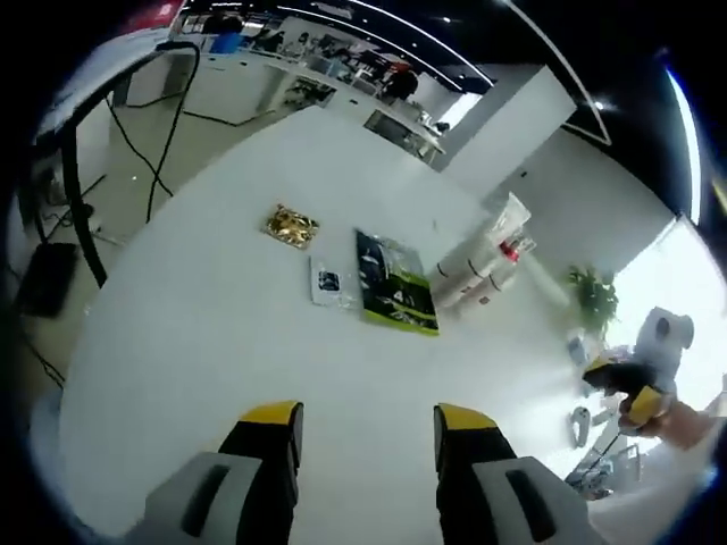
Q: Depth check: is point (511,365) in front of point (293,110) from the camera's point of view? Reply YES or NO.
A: YES
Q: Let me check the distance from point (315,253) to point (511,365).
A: 433 millimeters
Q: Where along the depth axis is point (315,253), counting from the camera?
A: 305 millimeters
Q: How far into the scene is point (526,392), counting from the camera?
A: 406 millimeters
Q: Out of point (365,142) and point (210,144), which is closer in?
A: point (365,142)
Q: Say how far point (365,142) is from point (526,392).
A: 874 millimeters
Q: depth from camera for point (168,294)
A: 171 millimeters
